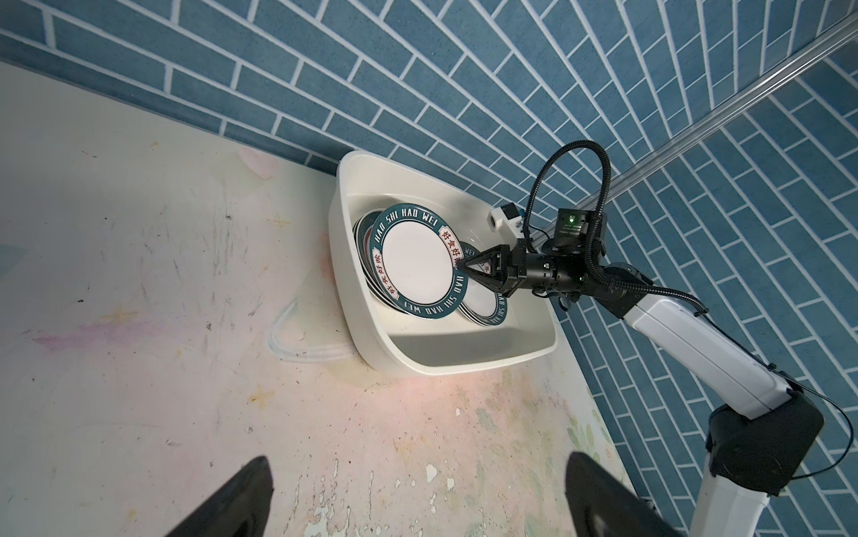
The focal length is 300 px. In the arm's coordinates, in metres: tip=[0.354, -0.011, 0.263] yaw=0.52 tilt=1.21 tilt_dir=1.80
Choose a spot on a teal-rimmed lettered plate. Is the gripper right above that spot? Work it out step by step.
Teal-rimmed lettered plate: at (418, 265)
Going straight down, the gripper lands at: (228, 511)
Error right in the picture: about 0.158 m
Error up in the picture: about 0.299 m
Picture right, in the arm's axes = (cos(yaw), sin(yaw)) = (cos(0.52), sin(0.52)) = (0.868, 0.497)
Picture up, in the arm's axes = (-sin(yaw), cos(yaw)) = (-0.497, 0.868)
Move = error right * picture right + error up * picture up = 0.158 * (0.868, 0.497) + 0.299 * (-0.497, 0.868) = (-0.011, 0.338) m
New position = tip + move = (0.354, -0.011) + (-0.011, 0.338) = (0.343, 0.327) m
Distance to move = sqrt((-0.011)^2 + 0.338^2) = 0.338 m
Lined up (within 0.02 m)? 0.338 >= 0.02, so no
